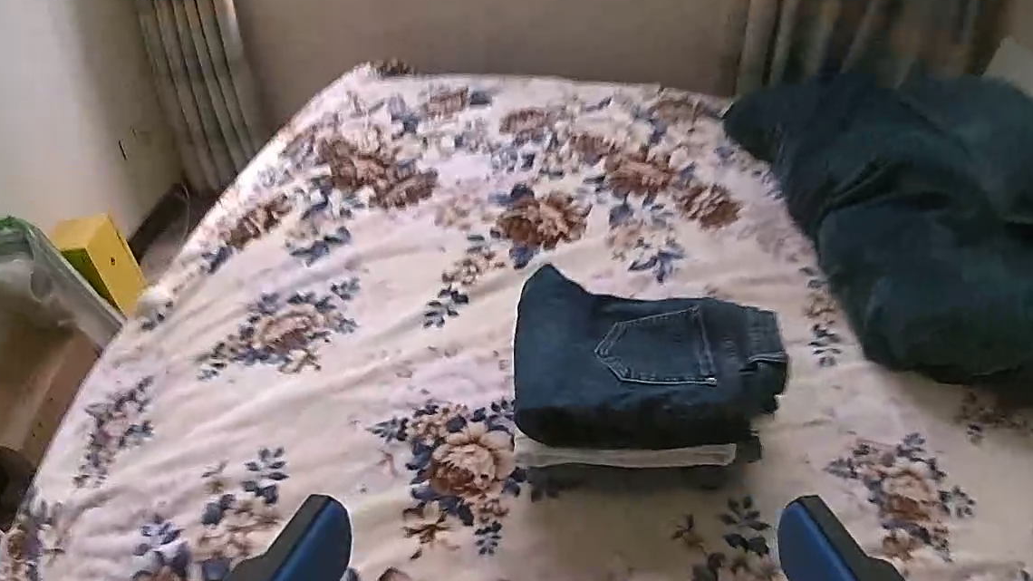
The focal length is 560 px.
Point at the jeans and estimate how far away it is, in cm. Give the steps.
Location: (610, 373)
Endpoints: (515, 348), (776, 401)
Apparent size = √((776 - 515)² + (401 - 348)²) = 266 px
True size ≈ 26.0 cm
Depth = focal length × true size / apparent size = 560 × 26.0 / 266 = 54.7 cm
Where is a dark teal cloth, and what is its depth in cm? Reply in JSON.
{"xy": [972, 234], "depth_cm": 65.6}
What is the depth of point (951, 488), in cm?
58.7
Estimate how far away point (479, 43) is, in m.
1.463
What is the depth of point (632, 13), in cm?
134.2
